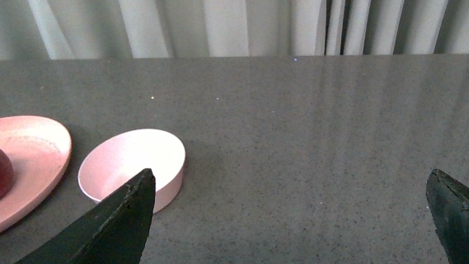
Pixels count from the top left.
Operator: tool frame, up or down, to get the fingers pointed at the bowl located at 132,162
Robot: Down.
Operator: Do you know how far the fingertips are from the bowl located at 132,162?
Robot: 390 millimetres.
